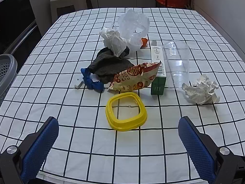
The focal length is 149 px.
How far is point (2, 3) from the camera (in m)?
0.51
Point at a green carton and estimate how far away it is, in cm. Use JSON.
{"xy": [160, 70], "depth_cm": 26.3}
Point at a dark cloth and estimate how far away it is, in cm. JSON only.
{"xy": [109, 65], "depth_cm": 32.9}
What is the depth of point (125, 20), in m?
0.33
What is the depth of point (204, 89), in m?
0.24
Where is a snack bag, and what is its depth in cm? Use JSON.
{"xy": [136, 79], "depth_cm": 26.0}
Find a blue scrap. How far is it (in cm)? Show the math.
Pixel: (91, 82)
Edge pixels: (80, 71), (101, 92)
Apparent size = √((101 − 80)² + (92 − 71)²) = 30 px
Real size ≈ 6.1 cm
Depth = focal length × real size ÷ apparent size = 149 × 6.1 ÷ 30 = 30.3 cm
